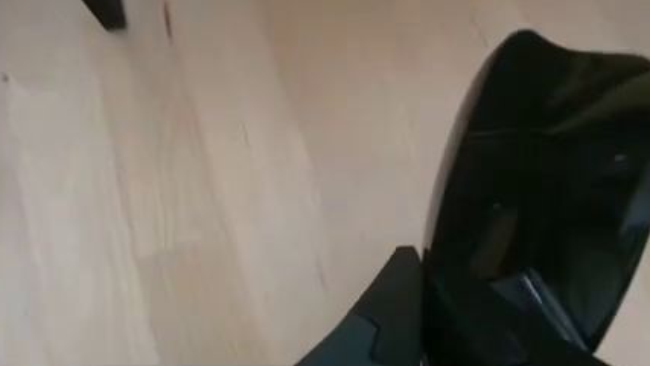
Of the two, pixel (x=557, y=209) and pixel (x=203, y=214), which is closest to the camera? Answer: Of pixel (x=557, y=209) and pixel (x=203, y=214), nearest the camera position is pixel (x=557, y=209).
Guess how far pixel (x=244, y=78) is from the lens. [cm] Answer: The image puts pixel (x=244, y=78) at a depth of 26.9 centimetres.
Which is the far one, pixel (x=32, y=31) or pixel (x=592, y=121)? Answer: Of pixel (x=32, y=31) and pixel (x=592, y=121), the one sitting further away is pixel (x=32, y=31).
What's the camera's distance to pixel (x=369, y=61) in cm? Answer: From the viewpoint of this photo, pixel (x=369, y=61) is 26.9 centimetres away.
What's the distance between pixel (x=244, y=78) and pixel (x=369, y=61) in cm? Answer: A string stretched from pixel (x=244, y=78) to pixel (x=369, y=61) would measure 6.7 centimetres.
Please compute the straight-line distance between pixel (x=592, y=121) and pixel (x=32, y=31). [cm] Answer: The 3D distance between pixel (x=592, y=121) and pixel (x=32, y=31) comes to 28.6 centimetres.
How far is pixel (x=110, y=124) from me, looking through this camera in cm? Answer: Along the camera's viewing axis, pixel (x=110, y=124) is 26.5 centimetres out.
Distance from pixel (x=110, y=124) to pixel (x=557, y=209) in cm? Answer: The real-world distance between pixel (x=557, y=209) and pixel (x=110, y=124) is approximately 22.5 centimetres.
